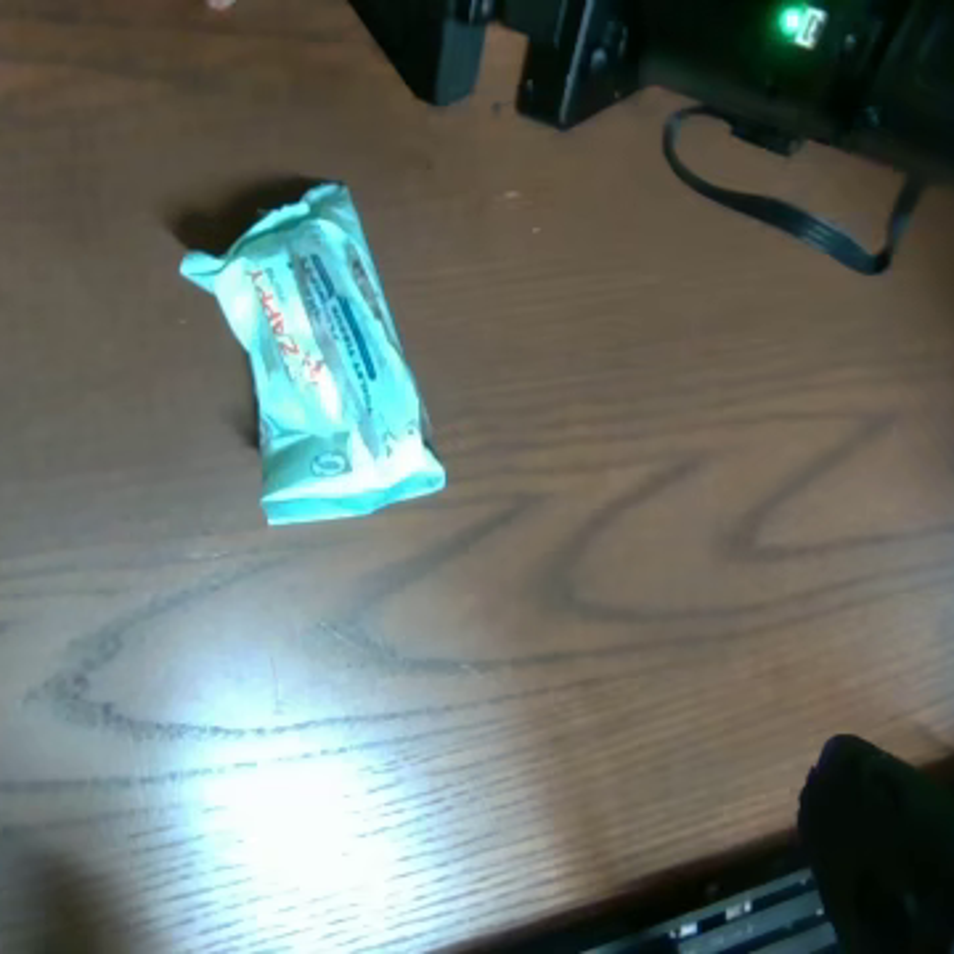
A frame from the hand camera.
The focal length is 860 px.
The teal packet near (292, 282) sits twenty-three centimetres from the gripper's fingertips.
